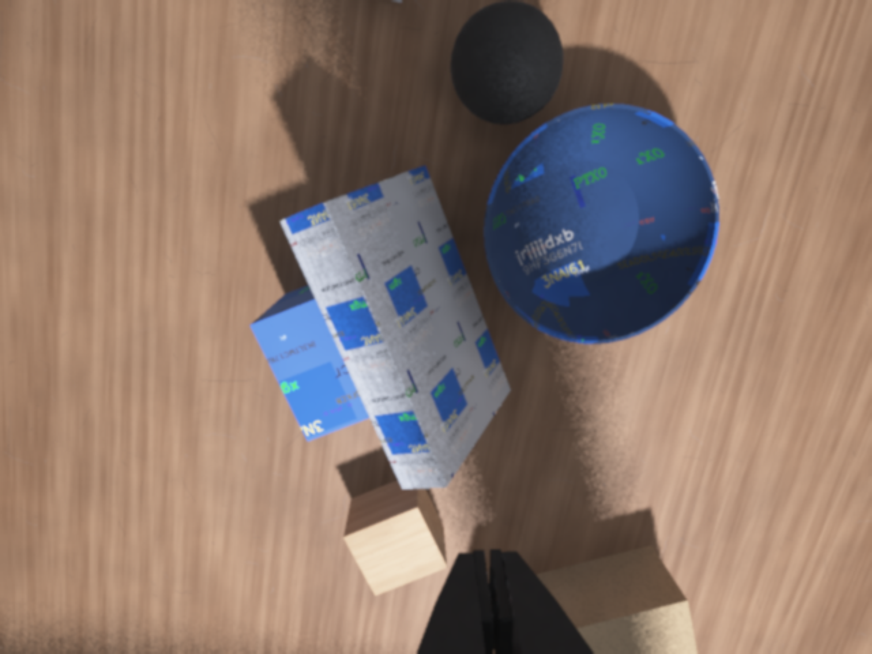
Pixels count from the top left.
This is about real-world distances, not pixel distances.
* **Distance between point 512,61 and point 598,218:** 0.112 m
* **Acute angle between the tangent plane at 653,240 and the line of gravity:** 42°
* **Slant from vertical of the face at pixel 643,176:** 42°
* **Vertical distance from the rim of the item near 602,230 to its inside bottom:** 0.043 m
